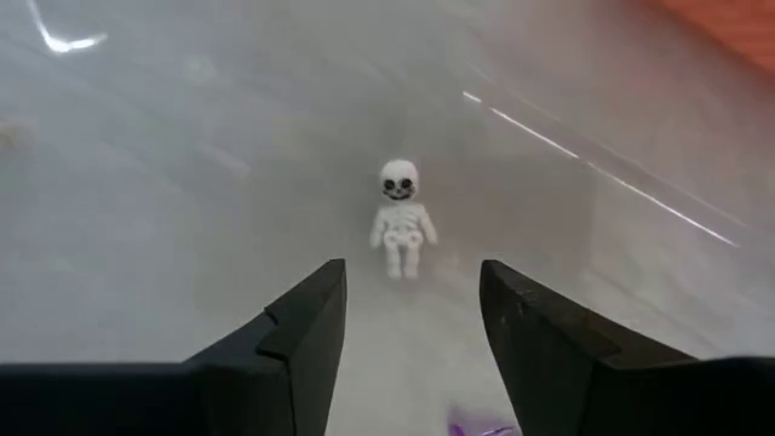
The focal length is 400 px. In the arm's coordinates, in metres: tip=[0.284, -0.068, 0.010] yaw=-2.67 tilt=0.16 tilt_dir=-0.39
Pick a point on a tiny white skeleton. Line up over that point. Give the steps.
Tiny white skeleton: pixel (402, 222)
Going straight down, the gripper lands at: (425, 260)
Error right in the image: about -0.008 m
Error up in the image: about 0.013 m
Image right, in the arm's axes = (cos(yaw), sin(yaw)) = (cos(-2.67), sin(-2.67)) = (-0.891, -0.454)
Image up, in the arm's axes = (-sin(yaw), cos(yaw)) = (0.454, -0.891)
Move = error right * image right + error up * image up = -0.008 * (-0.891, -0.454) + 0.013 * (0.454, -0.891) = (0.013, -0.008) m
New position = tip + move = (0.284, -0.068) + (0.013, -0.008) = (0.297, -0.076) m
Length of the move = sqrt(0.013^2 + (-0.008)^2) = 0.015 m
Lined up to begin with (within 0.02 m)? 0.015 < 0.02, so yes
